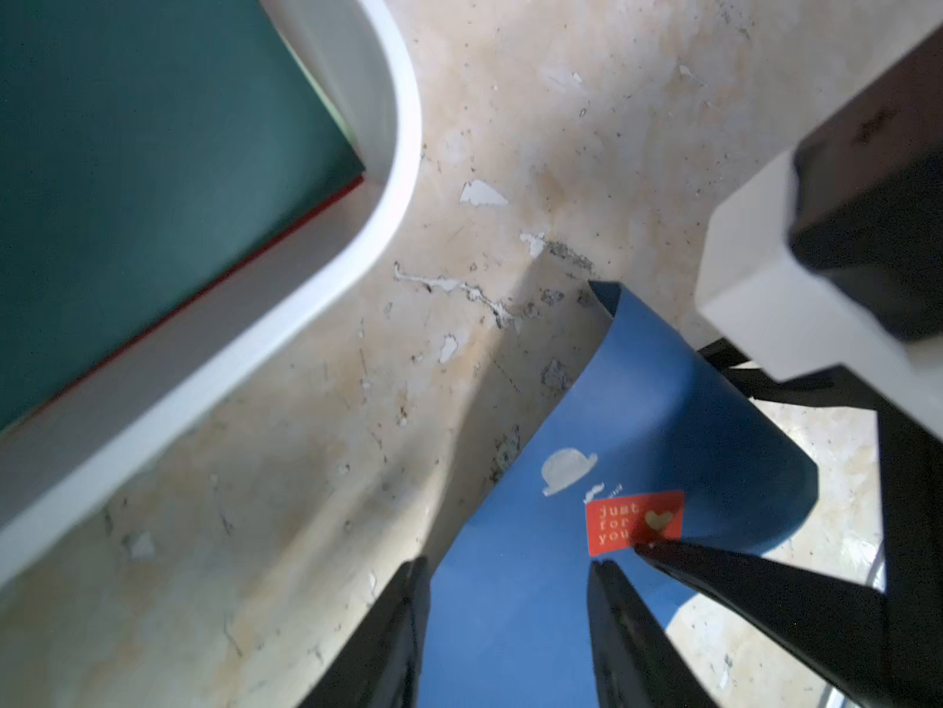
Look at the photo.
> In the real world, how wide is the little square red sticker in millimetres?
19 mm.
> How much distance separates the camera from the little square red sticker?
(A) 68 mm
(B) 150 mm
(C) 46 mm
(D) 101 mm
(B)
> Tell me how long the little square red sticker is, end to end.
(A) 53 mm
(B) 38 mm
(B)
